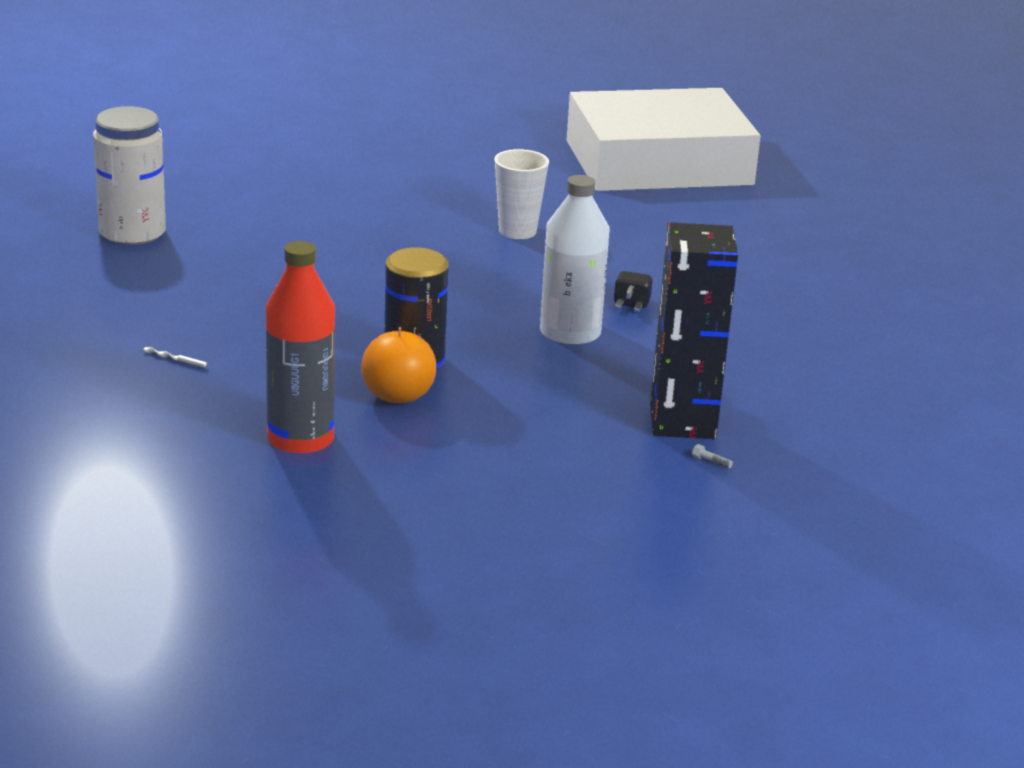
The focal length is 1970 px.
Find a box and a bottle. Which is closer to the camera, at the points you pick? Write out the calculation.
Box: pixel (662, 139), depth ≈ 253.0 cm
Bottle: pixel (575, 267), depth ≈ 213.3 cm
Compare the depths: 213.3 < 253.0
Closer to the camera: bottle
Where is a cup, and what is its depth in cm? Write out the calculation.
Position in the image: (519, 191)
Opposite edges: (522, 150), (522, 238)
Size in pixels = 238 - 150 = 88 px
Actual size ≈ 10.9 cm
Depth = focal length * actual size / size in pixels = 1970 * 10.9 / 88 = 244.0 cm
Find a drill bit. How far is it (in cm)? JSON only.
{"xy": [177, 358], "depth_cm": 209.5}
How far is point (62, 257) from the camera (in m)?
2.303
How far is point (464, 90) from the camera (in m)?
2.837
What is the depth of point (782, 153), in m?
2.691
